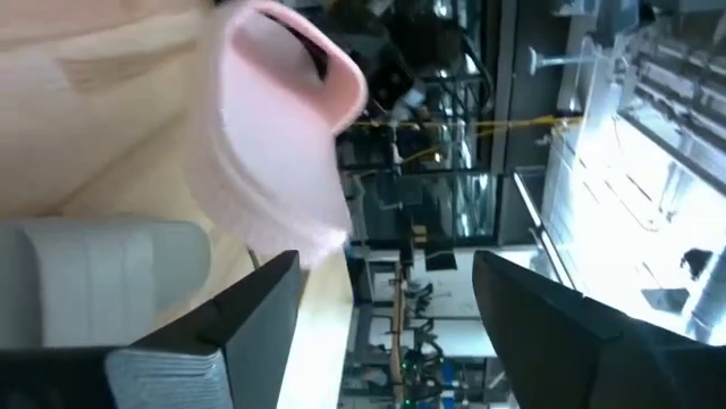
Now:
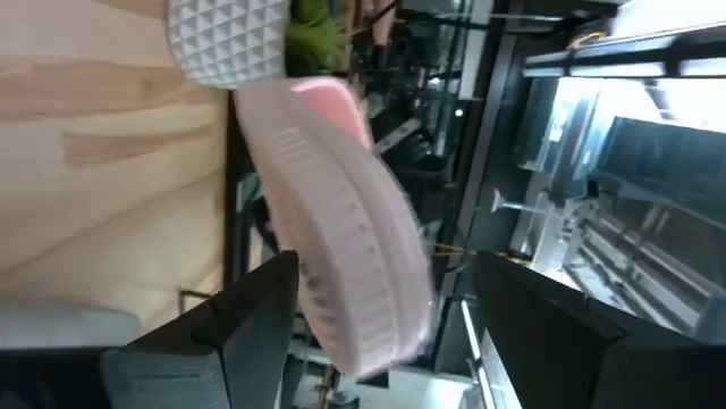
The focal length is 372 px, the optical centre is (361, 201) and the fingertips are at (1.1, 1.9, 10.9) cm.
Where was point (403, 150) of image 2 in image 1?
[410, 5]
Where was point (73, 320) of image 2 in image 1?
[143, 233]
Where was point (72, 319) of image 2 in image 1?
[142, 232]
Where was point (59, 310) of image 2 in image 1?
[129, 224]
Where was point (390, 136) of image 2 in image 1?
out of view
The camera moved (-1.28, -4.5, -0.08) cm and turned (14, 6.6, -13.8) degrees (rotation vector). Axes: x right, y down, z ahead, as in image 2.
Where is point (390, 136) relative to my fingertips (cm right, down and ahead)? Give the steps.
Same point in image 1: out of view, so can't triangulate
Depth by eye ≈ 36.1 cm
Right of the camera = (x - centre x) * depth / focal length = (390 - 361) * 36.1 / 372 = 2.8 cm
Down from the camera = (y - centre y) * depth / focal length = (136 - 201) * 36.1 / 372 = -6.3 cm
Offset = (right, down, depth) - fingertips = (2.8, -6.3, 36.1) - (1.1, 1.9, 10.9) = (1.7, -8.2, 25.2) cm
Between the fingers? no
